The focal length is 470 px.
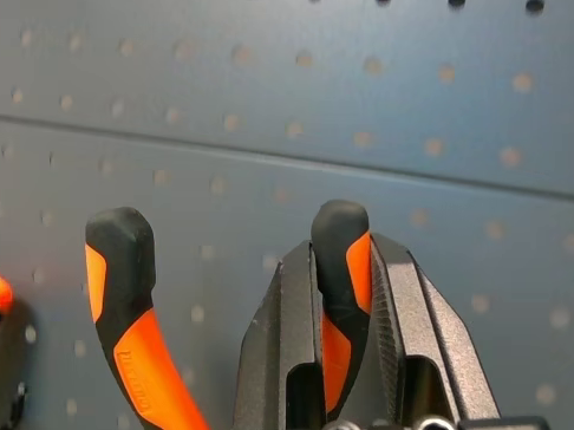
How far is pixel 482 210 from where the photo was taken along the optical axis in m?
0.151

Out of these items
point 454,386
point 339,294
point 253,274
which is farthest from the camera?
point 253,274

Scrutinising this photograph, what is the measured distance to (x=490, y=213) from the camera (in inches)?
5.90

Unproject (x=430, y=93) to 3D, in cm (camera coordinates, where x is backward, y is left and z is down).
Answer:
(-15.7, -4.9, -4.1)

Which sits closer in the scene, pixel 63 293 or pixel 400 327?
pixel 400 327

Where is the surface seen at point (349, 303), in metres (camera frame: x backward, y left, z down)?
(-0.112, -0.015, 0.021)

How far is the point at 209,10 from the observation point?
0.597 ft

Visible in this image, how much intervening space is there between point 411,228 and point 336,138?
42mm

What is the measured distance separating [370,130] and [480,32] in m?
0.048

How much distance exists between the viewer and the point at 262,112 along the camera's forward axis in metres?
0.175

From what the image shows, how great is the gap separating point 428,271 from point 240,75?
10.0 centimetres

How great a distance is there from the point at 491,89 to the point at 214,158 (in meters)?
0.102

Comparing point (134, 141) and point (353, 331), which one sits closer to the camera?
point (353, 331)

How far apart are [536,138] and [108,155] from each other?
16.1 centimetres

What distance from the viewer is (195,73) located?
0.183 meters

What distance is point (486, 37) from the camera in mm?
151

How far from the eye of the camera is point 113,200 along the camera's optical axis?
7.63 inches

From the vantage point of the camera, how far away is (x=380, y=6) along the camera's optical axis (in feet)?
0.532

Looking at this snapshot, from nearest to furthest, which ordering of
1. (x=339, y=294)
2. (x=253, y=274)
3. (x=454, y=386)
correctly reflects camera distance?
(x=454, y=386) → (x=339, y=294) → (x=253, y=274)

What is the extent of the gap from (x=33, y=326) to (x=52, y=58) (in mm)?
114

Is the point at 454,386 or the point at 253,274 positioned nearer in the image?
the point at 454,386

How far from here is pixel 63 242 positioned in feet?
0.657

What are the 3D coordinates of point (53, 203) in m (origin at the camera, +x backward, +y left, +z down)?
(-0.202, 0.098, -0.005)
